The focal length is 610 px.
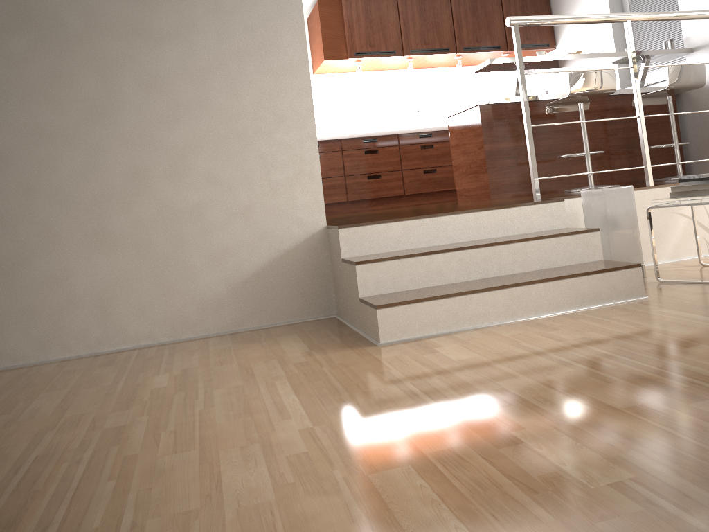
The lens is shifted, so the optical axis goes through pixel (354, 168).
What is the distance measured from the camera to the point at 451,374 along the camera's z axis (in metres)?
1.84

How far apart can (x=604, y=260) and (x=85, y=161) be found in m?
2.46

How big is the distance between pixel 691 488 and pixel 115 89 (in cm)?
265

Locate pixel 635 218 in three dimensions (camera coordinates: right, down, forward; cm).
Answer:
(146, 26, 314)

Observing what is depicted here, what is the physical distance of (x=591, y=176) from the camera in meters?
4.45

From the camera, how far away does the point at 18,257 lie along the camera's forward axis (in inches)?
106

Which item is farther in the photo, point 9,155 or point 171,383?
point 9,155

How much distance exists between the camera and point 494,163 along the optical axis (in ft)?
15.5

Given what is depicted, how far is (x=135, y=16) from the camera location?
9.52 ft

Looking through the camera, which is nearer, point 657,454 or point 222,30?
point 657,454

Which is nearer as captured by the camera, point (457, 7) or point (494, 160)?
point (494, 160)

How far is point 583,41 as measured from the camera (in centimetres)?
645

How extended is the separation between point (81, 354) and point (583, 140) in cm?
356

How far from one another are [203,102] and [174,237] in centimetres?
66

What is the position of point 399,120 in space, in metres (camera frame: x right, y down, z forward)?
(0.52, -0.56, 7.03)

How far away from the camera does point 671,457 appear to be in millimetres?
1152

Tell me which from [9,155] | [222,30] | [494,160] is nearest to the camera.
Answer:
[9,155]

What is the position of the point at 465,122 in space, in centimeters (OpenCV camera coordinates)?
(92, -38, 499)

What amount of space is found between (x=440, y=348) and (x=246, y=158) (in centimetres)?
136

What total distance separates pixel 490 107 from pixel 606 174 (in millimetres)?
1154

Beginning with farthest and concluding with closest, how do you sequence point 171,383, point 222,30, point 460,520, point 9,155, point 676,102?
point 676,102, point 222,30, point 9,155, point 171,383, point 460,520

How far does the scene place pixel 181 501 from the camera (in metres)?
1.20

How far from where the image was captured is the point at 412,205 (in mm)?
6343
